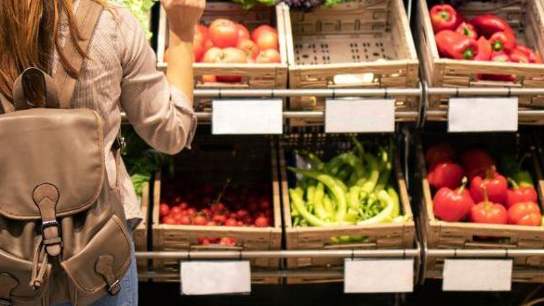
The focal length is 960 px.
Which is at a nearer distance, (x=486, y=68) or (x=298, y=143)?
(x=486, y=68)

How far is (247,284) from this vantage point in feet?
10.6

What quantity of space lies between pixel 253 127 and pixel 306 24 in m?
0.70

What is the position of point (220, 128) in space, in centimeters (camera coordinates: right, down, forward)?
(-17, -8, 316)

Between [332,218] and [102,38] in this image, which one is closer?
[102,38]

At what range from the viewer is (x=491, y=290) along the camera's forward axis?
3.60 m

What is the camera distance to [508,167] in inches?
143

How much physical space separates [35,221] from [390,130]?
1.56 m

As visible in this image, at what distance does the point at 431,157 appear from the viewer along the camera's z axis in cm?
359

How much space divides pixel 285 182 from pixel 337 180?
19 cm

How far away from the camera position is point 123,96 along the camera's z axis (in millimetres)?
2115

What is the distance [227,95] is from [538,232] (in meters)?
1.16

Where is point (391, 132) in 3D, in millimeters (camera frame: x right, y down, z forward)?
(442, -76, 3595)

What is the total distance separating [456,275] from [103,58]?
1.74 metres

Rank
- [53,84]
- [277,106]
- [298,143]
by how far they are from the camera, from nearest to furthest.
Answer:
[53,84]
[277,106]
[298,143]

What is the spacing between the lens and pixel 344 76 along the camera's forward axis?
3306 millimetres

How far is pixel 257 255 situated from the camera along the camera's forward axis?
3.24 m

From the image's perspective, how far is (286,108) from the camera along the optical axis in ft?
10.8

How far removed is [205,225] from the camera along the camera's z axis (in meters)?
3.29

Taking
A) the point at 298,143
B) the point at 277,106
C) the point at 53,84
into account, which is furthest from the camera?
the point at 298,143

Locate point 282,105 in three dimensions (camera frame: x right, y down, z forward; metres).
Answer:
(0.03, -0.16, 3.18)

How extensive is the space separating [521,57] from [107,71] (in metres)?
1.88

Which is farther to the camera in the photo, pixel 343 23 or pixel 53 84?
pixel 343 23
